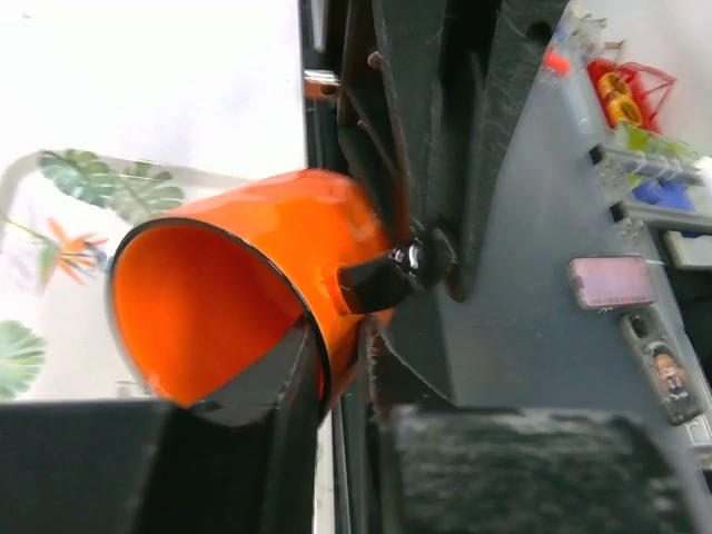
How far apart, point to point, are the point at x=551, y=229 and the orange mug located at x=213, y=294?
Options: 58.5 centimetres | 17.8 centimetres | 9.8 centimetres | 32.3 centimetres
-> 58.5 centimetres
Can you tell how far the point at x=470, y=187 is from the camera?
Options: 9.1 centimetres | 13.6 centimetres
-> 13.6 centimetres
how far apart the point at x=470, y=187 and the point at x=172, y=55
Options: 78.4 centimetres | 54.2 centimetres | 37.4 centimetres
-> 54.2 centimetres
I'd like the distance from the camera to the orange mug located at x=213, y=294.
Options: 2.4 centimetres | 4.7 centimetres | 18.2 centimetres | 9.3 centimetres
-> 18.2 centimetres
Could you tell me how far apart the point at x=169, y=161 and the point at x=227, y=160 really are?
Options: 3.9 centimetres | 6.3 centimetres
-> 6.3 centimetres
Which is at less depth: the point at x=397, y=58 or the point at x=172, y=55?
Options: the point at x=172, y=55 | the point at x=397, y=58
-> the point at x=397, y=58
